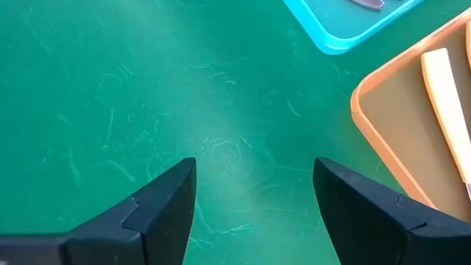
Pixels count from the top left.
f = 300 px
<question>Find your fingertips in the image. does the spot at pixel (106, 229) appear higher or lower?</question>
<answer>The spot at pixel (106, 229) is lower in the image.</answer>
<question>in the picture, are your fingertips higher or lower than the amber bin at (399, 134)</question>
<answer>In the picture, the fingertips appear lower than the amber bin at (399, 134).</answer>
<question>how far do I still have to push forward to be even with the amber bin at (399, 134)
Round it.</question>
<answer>Approximately 14 centimeters.</answer>
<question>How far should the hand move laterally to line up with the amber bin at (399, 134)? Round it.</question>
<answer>Probably 13 centimeters to the right.</answer>
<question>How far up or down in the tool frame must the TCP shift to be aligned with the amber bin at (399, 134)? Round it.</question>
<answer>Move 4 centimeters down.</answer>
